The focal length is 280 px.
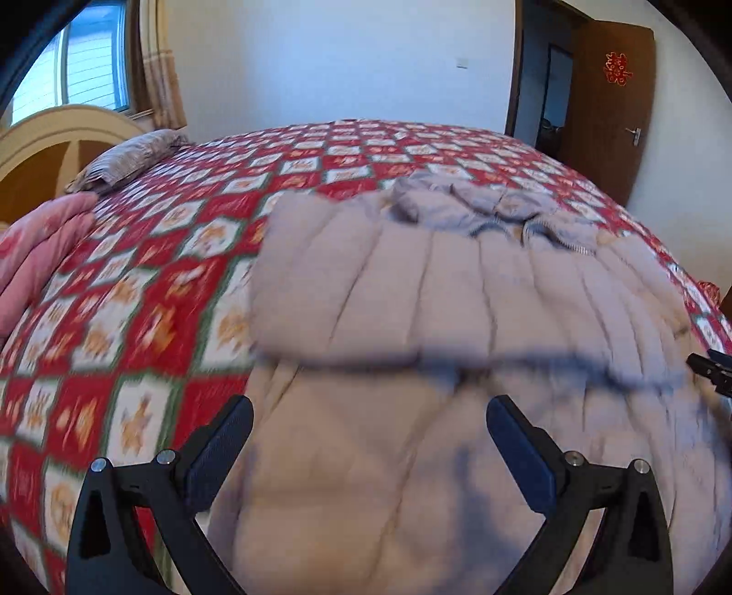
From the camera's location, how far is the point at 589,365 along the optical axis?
13.0 cm

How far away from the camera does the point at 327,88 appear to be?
1.47m

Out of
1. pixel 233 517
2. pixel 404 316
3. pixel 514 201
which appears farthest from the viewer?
pixel 514 201

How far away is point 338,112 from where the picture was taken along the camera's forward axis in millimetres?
1615

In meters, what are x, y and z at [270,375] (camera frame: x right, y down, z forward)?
(-0.058, 0.036, 0.156)

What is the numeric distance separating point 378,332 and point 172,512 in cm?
13.4

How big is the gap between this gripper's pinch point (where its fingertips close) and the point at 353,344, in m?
0.03

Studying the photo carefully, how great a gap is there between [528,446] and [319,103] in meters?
2.16

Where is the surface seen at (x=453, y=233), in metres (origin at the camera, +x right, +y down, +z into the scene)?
(0.084, -0.081, 0.264)

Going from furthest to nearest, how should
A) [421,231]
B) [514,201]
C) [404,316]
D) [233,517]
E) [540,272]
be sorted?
[514,201]
[421,231]
[540,272]
[404,316]
[233,517]

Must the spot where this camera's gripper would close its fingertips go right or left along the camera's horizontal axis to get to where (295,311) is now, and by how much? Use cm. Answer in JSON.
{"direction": "left", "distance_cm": 4.6}

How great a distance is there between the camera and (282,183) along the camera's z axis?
0.44 m

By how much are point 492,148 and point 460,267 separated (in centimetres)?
76.8

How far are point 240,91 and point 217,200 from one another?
70.92 inches

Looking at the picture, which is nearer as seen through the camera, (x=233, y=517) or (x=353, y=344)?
(x=233, y=517)

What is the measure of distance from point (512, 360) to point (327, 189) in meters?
0.38

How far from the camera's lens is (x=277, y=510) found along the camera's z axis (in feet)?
0.32

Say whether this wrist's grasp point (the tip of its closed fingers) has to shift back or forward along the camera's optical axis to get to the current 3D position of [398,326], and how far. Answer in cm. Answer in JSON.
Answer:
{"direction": "forward", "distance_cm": 3.1}

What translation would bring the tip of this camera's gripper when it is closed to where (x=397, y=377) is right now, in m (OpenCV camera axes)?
(0.015, -0.003, 0.010)

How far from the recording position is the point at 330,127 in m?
0.90

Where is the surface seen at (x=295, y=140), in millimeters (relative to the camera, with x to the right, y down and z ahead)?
(-218, -517, 701)

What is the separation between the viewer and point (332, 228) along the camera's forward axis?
226 millimetres

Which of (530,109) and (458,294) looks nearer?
(458,294)

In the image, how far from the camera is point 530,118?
2792 mm

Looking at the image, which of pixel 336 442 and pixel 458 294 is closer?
pixel 336 442

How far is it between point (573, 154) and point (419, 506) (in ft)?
9.88

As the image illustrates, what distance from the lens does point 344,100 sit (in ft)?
5.10
